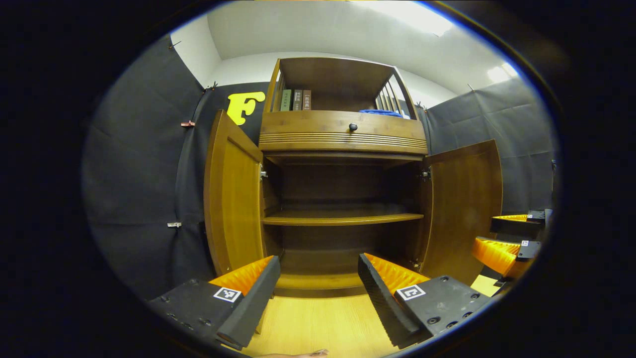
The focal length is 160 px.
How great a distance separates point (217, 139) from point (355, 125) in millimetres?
408

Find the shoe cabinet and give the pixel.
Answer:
(343,139)

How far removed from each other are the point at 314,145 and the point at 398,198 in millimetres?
517

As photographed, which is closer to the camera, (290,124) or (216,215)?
(216,215)

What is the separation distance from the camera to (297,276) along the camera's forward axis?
1.903 feet

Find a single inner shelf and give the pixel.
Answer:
(343, 218)

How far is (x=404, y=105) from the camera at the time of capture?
3.618ft

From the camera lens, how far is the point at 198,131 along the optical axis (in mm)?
832

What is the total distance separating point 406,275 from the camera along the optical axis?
3.19 inches

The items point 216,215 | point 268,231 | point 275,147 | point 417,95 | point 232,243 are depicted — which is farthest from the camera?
point 417,95

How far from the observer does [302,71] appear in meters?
0.696

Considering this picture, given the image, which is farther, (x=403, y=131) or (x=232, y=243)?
(x=403, y=131)

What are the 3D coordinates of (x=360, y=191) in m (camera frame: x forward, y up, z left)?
(0.878, -0.066, -0.251)

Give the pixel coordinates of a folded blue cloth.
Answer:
(380, 112)

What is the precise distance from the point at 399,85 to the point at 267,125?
67.9cm

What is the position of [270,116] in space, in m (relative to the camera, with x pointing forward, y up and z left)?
(0.490, 0.251, 0.161)

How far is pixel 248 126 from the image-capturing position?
3.076 feet

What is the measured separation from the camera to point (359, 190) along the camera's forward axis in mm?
878

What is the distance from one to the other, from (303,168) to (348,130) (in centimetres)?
44.2

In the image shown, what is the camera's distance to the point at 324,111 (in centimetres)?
49.6
